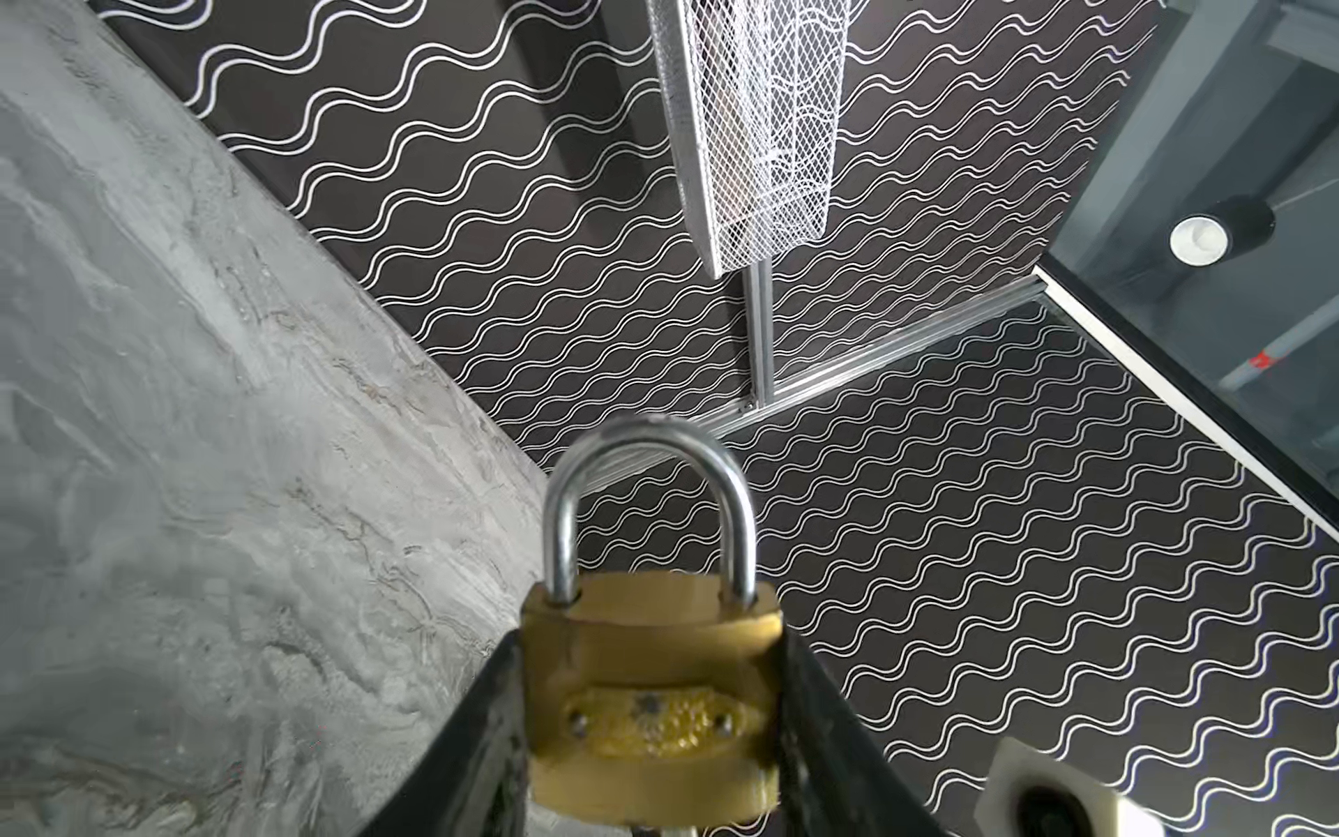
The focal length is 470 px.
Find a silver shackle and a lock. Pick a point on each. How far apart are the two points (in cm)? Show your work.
Silver shackle: pixel (639, 431), depth ≈ 8.2 cm
Lock: pixel (653, 652), depth ≈ 7.7 cm
Offset across the image ≈ 3.4 cm
Depth offset = 8.2 - 7.7 = 0.5 cm
Distance = √(offset across the image² + depth offset²) = √(3.4² + 0.5²) = 3.4 cm
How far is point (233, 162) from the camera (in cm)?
32.0
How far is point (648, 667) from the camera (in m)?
0.077
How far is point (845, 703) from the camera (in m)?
0.078
